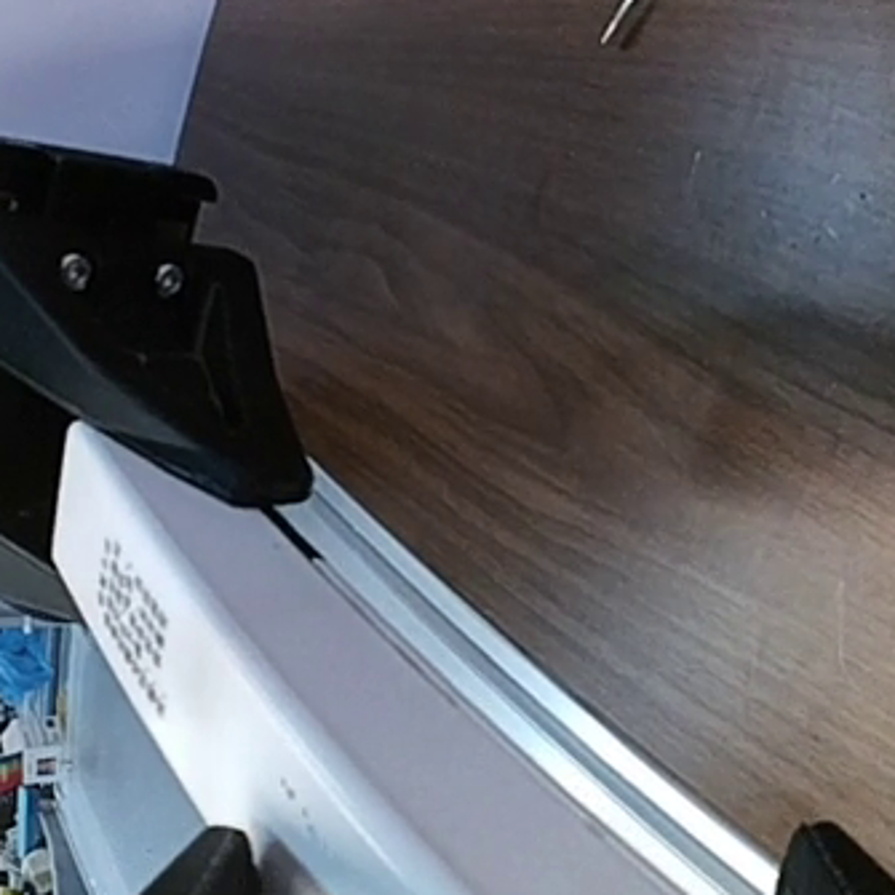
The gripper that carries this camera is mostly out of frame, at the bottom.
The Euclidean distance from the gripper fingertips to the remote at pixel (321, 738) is three centimetres.
